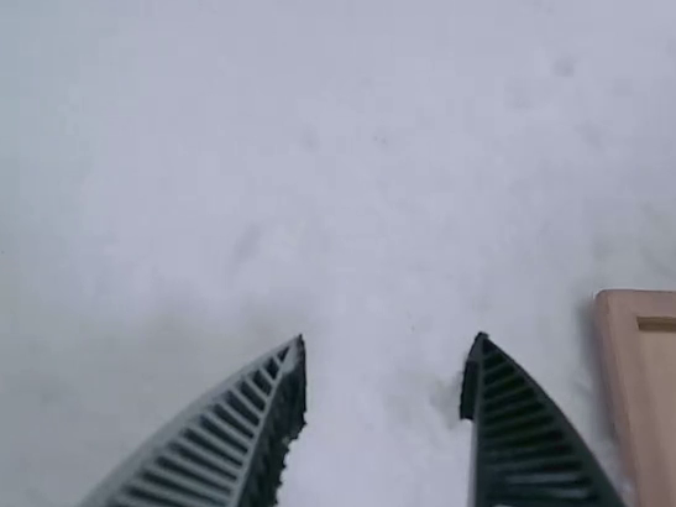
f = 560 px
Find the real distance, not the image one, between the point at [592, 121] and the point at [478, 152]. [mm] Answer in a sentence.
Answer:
My estimate is 45 millimeters.
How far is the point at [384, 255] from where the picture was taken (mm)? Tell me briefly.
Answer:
Depth: 185 millimeters.
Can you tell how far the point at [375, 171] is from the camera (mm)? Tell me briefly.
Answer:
195 millimeters.
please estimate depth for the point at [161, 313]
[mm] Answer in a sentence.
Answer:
The depth is 174 millimeters.
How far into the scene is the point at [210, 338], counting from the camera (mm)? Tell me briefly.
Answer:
Maybe 172 millimeters.
